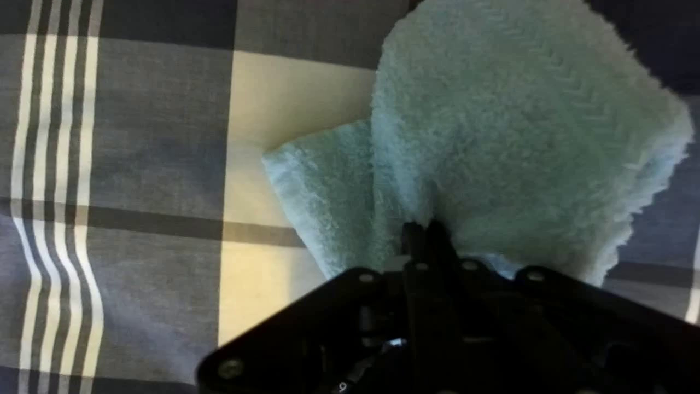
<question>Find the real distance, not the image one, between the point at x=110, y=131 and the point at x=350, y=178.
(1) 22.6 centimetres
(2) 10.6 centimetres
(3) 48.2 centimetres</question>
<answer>(2)</answer>
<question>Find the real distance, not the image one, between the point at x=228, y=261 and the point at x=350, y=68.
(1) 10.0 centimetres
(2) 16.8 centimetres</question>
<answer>(1)</answer>
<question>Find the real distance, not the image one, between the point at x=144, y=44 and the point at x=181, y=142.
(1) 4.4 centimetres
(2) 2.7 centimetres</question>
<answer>(1)</answer>
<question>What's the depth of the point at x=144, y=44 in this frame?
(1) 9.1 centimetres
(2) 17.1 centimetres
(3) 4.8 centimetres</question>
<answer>(2)</answer>
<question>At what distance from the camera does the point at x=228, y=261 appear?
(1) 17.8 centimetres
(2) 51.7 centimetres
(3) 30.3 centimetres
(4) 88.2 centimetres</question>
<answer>(1)</answer>
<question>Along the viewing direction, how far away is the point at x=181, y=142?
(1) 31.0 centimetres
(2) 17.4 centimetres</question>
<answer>(2)</answer>
